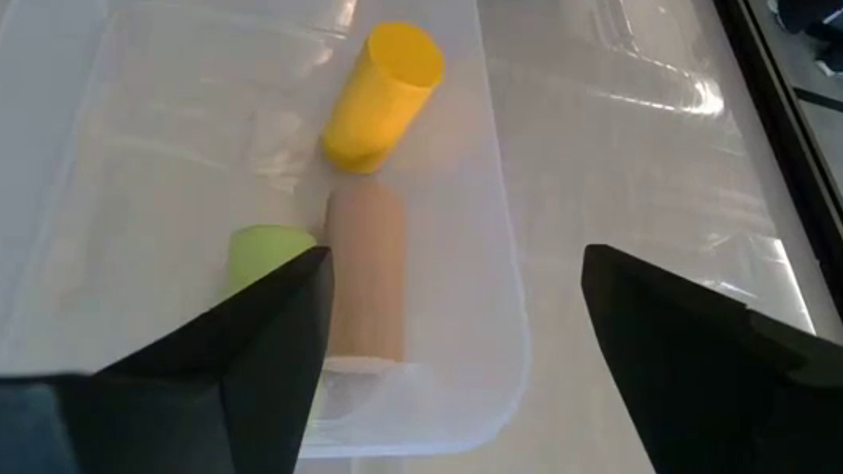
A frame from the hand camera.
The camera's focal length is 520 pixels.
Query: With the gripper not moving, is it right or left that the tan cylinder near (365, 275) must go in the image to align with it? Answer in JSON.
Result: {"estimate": "right"}
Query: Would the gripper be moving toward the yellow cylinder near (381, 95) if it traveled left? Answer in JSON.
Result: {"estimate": true}
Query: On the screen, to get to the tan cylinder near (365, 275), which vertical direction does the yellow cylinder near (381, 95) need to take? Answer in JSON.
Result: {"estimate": "down"}
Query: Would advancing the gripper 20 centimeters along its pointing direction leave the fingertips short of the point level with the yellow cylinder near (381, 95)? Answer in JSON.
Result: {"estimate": false}
